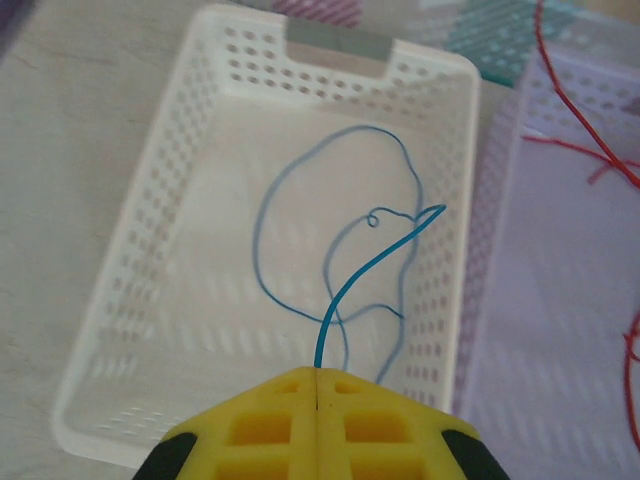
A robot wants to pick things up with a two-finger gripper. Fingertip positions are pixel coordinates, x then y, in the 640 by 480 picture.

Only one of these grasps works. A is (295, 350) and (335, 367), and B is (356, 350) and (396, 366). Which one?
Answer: A

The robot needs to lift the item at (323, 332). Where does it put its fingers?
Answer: [[295, 340], [343, 349]]

